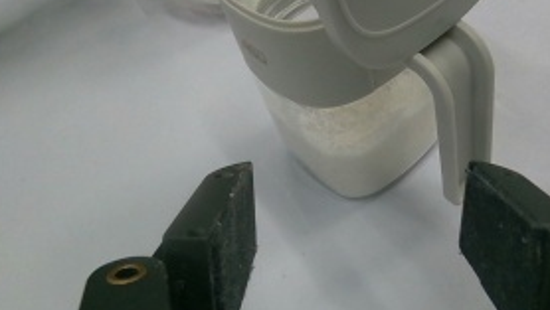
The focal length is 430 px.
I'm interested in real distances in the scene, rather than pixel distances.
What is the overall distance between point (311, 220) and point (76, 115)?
0.205 m

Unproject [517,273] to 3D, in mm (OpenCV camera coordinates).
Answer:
(44, 22, 73)

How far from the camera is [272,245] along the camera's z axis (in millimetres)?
208

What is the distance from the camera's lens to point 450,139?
142 millimetres

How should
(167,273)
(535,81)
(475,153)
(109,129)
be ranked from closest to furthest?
(167,273) < (475,153) < (535,81) < (109,129)

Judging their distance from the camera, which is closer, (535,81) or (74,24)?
(535,81)

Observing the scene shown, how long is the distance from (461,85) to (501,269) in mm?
75

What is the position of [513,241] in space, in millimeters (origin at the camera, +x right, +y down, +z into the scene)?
(44, 16, 74)

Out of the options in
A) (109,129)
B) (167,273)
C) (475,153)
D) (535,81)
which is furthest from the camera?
(109,129)

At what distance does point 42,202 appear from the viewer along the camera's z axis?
0.919ft

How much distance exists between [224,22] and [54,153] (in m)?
0.154

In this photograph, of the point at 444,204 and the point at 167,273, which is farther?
the point at 444,204

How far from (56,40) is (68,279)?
0.821ft

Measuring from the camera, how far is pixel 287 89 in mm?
164

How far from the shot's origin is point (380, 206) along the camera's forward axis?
0.203 m

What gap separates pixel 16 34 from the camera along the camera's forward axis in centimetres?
43.2

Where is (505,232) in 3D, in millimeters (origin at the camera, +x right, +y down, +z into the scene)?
(44, 15, 77)

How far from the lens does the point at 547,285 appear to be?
66 mm

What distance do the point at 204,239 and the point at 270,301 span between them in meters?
0.130

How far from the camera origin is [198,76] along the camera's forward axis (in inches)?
12.27

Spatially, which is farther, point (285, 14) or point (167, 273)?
point (285, 14)

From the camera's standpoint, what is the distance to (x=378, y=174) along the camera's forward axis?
19.6cm

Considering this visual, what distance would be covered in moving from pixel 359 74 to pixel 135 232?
0.517 feet
